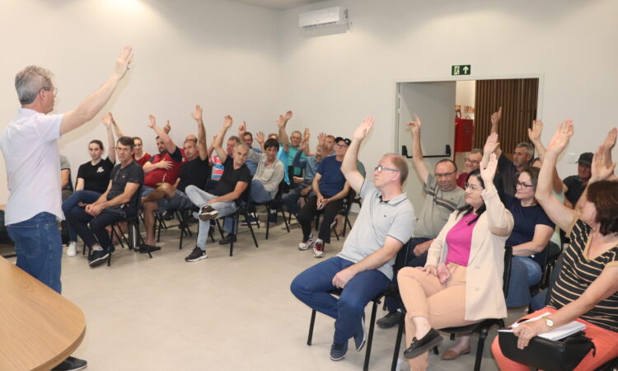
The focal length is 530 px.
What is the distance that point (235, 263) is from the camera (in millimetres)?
5668

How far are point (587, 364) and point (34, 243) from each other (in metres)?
2.79

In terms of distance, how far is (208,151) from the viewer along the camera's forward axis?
820 cm

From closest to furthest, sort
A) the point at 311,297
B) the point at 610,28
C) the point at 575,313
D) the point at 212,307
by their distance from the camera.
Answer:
the point at 575,313, the point at 311,297, the point at 212,307, the point at 610,28

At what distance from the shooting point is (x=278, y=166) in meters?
6.83

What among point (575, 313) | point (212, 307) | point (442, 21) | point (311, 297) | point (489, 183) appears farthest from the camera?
point (442, 21)

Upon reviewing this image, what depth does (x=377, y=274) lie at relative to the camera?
3.37 metres

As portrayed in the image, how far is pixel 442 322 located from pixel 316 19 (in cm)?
674

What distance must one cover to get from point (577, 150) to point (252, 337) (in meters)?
4.49

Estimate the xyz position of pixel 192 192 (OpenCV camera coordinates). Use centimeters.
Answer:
(-130, 8, 595)

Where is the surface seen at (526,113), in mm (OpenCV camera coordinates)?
(4835, -1606, 11875)

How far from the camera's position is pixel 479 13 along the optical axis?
6855 millimetres

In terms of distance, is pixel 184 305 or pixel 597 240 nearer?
pixel 597 240

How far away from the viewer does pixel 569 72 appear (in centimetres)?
617

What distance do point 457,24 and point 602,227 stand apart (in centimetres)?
521

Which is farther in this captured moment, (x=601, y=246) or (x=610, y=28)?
(x=610, y=28)

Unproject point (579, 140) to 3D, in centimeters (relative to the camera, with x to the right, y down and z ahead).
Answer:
(312, -52, 615)

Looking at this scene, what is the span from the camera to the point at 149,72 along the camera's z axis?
793 cm

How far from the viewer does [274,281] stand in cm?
507

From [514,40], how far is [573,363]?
5189mm

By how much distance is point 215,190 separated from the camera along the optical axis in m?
6.20

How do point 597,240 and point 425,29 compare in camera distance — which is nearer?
point 597,240

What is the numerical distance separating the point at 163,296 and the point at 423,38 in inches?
199
